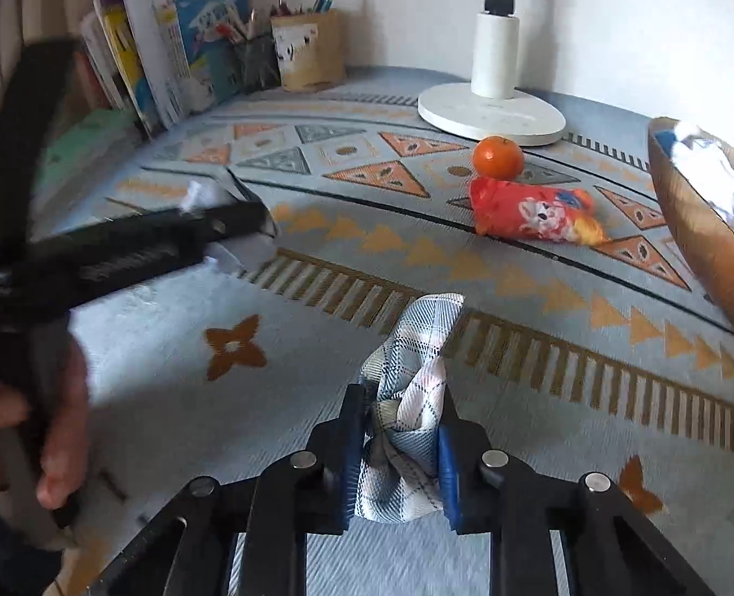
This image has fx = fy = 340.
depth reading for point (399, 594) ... 9 cm.
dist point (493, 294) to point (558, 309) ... 4 cm.
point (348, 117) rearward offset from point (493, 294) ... 16 cm.
